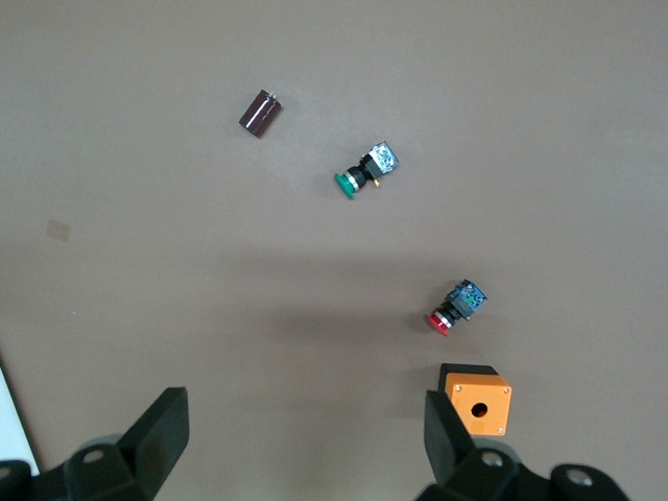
Q1. Depth to the green-capped button at pixel (x=364, y=172), please. In mm, please.
A1. 511

Q2. Guess how far the red-capped button at pixel (x=455, y=307) is from the lens. In mm, please.
A2. 537

Q3. Is the spot at pixel (x=513, y=467) located more distant from the camera compared to the dark cylinder at pixel (x=261, y=113)? (yes/no)
A3. No.

Q4. From the camera, how far is the orange box at pixel (x=479, y=400), in mm?
A4. 523

Q5. Give me the range from the camera to the spot at pixel (x=478, y=373). In mm, please.
A5. 559

Q6. depth from camera for the spot at pixel (x=212, y=421)
In mm, please.
A6. 592

